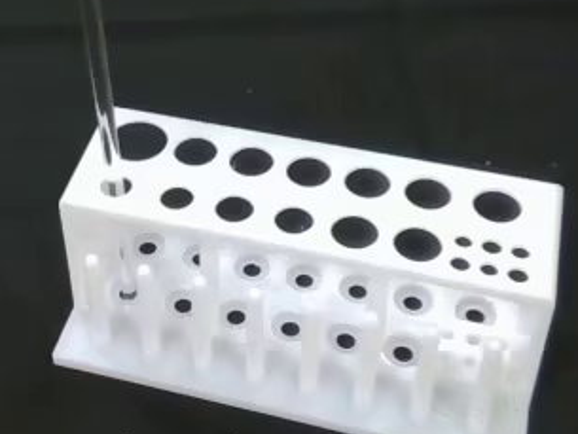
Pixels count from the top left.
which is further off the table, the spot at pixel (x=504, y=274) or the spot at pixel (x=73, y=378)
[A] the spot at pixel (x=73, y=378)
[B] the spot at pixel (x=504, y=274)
[B] the spot at pixel (x=504, y=274)
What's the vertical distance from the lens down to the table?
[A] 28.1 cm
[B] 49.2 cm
[B] 49.2 cm
